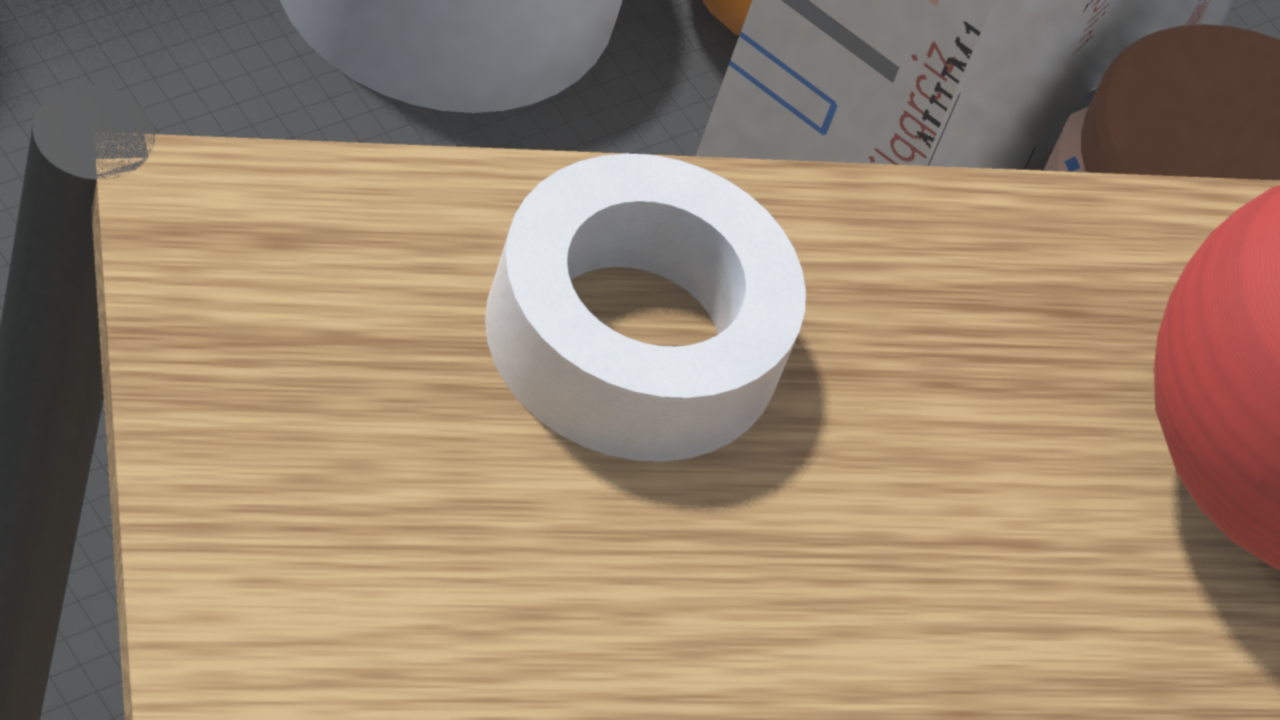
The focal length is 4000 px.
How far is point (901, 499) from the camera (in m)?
0.701
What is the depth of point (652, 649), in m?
0.671
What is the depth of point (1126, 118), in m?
0.931
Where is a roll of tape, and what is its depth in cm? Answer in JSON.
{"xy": [618, 371], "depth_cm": 68.0}
